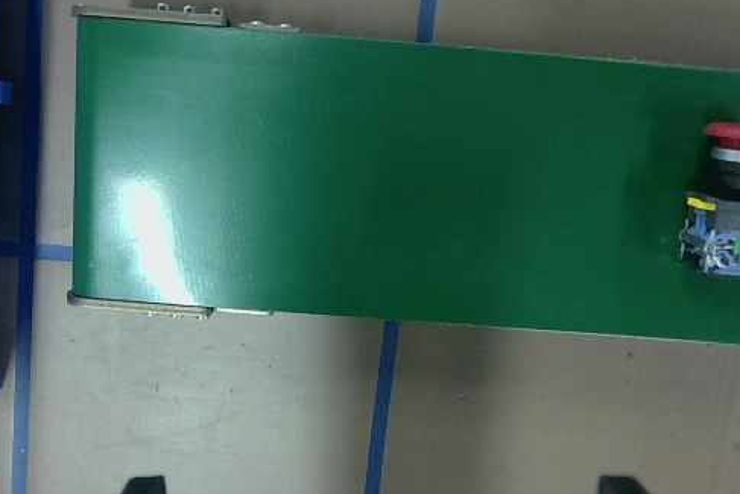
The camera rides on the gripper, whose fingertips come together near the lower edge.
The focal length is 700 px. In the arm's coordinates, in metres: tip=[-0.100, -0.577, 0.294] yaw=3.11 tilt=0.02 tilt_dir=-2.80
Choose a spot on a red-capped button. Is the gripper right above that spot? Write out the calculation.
Red-capped button: at (736, 136)
Spot straight below the gripper: (352, 298)
Error right in the image ≈ 0.200 m
Error up in the image ≈ 0.082 m
Image right, in the arm's axes = (cos(yaw), sin(yaw)) = (cos(3.11), sin(3.11)) = (-1.000, 0.032)
Image up, in the arm's axes = (-sin(yaw), cos(yaw)) = (-0.032, -1.000)
Move = error right × image right + error up × image up = 0.200 × (-1.000, 0.032) + 0.082 × (-0.032, -1.000) = (-0.203, -0.076) m
Target = tip + move = (-0.100, -0.577) + (-0.203, -0.076) = (-0.303, -0.653) m
Distance to move = √((-0.203)² + (-0.076)²) = 0.217 m
Lined up (within 0.02 m)? 0.217 ≥ 0.02, so no
